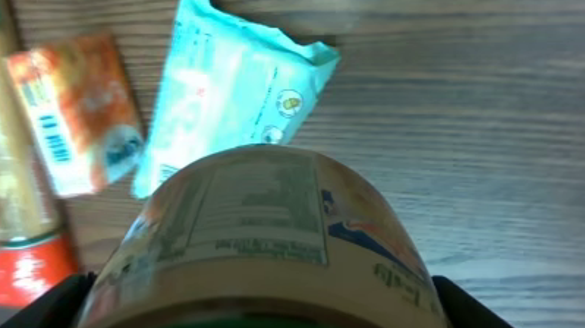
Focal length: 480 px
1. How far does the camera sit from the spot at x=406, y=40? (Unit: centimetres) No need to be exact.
21
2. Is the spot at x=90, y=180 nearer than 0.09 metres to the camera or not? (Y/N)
N
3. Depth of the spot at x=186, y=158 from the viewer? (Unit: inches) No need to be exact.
9
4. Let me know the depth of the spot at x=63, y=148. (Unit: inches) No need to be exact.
9
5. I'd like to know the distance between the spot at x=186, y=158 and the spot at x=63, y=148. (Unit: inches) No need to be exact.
2
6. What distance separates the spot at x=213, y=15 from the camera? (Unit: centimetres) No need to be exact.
21
